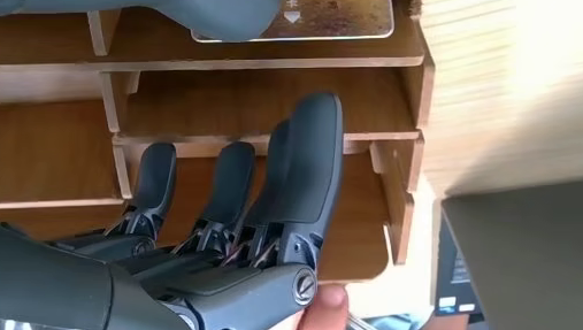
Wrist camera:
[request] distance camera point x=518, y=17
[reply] Somewhere near 266 mm.
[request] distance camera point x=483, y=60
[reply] Somewhere near 287 mm.
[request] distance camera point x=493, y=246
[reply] Somewhere near 333 mm.
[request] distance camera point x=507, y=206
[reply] Somewhere near 367 mm.
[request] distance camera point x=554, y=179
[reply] Somewhere near 375 mm.
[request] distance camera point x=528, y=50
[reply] Somewhere near 283 mm.
